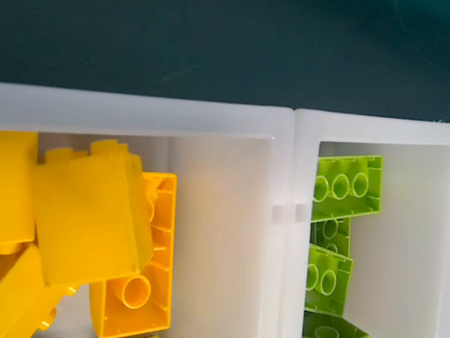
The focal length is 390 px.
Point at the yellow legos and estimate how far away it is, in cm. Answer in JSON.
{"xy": [83, 215], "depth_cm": 13.8}
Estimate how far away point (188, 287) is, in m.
0.173
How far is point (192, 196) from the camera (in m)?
0.171
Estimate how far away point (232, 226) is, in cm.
14.5
